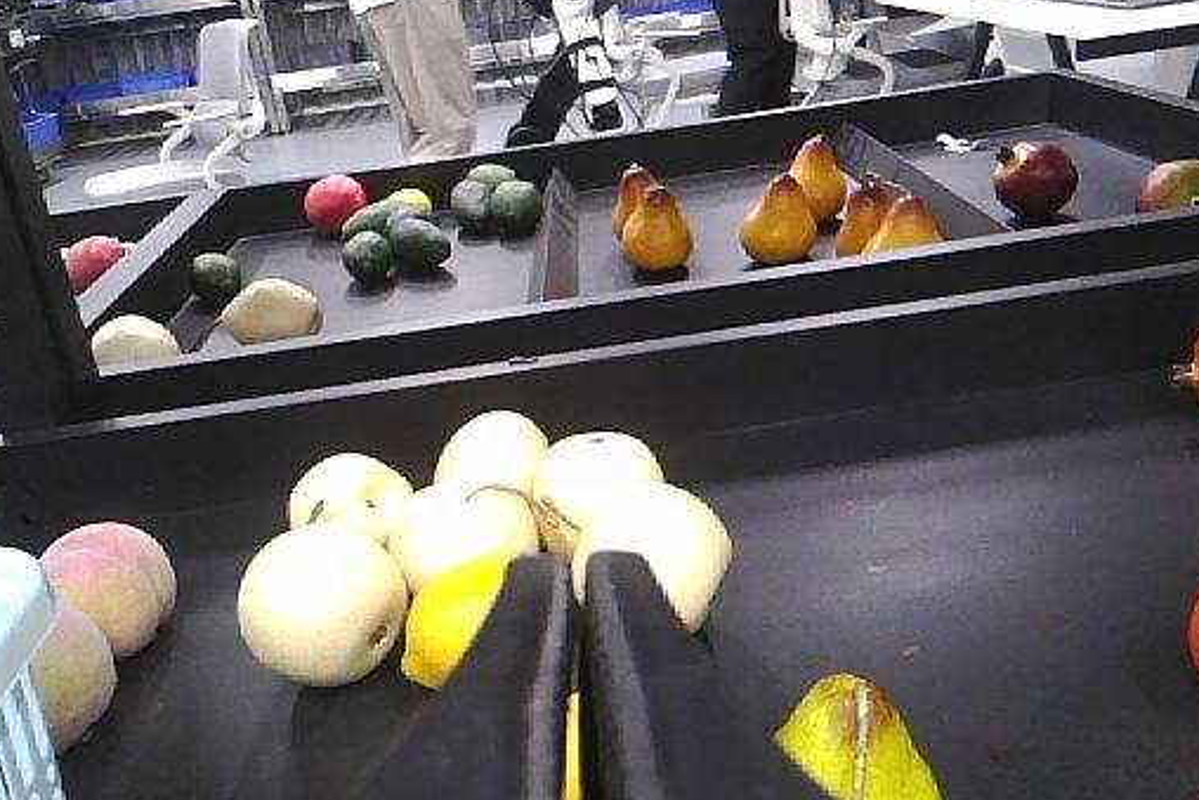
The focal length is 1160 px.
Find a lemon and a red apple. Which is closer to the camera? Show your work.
Lemon: at (444, 619), depth ≈ 57.5 cm
Red apple: at (333, 197), depth ≈ 153.2 cm
Compare the depths: 57.5 < 153.2
Answer: lemon
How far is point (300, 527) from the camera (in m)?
0.687
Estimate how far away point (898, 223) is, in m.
1.036
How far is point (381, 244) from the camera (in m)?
1.323
